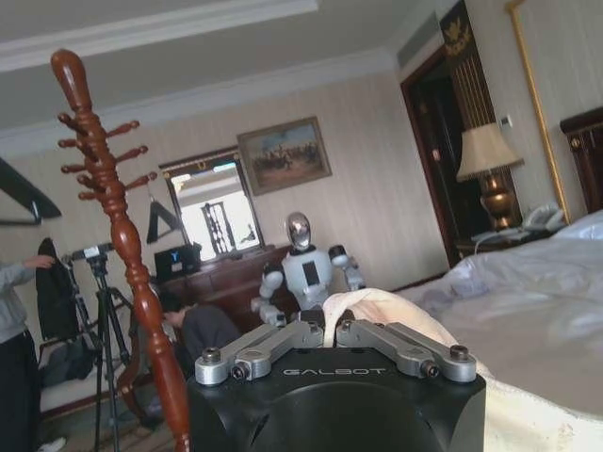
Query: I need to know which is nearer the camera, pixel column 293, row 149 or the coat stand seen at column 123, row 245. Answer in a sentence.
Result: The coat stand seen at column 123, row 245 sits closer.
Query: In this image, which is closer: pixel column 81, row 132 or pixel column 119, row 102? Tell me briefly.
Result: Pixel column 81, row 132.
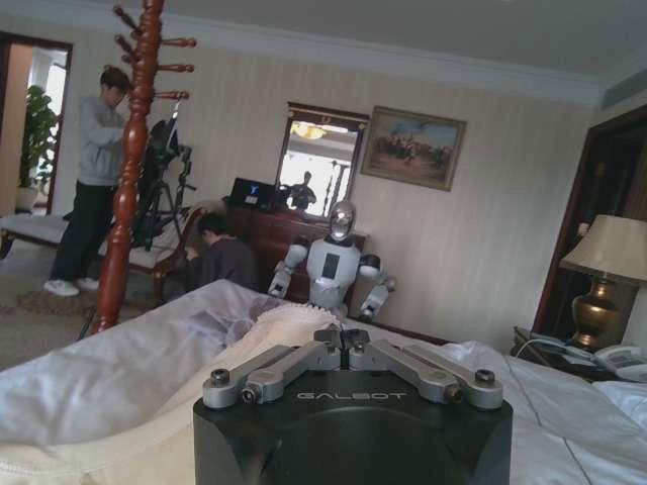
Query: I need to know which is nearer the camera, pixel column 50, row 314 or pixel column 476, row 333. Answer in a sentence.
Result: Pixel column 50, row 314 sits closer.
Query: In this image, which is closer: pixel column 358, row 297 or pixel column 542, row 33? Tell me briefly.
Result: Pixel column 542, row 33.
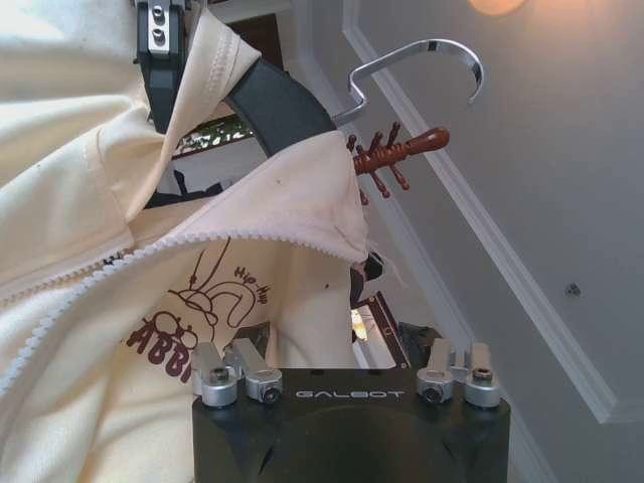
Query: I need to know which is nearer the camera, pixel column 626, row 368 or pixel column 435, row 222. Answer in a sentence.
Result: Pixel column 626, row 368 sits closer.
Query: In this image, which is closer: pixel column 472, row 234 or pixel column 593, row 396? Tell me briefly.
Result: Pixel column 593, row 396.
